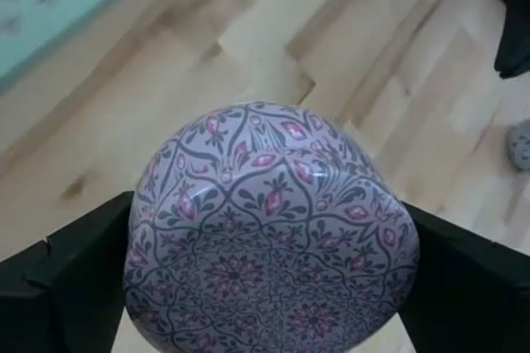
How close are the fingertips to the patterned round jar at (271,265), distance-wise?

3.2 centimeters

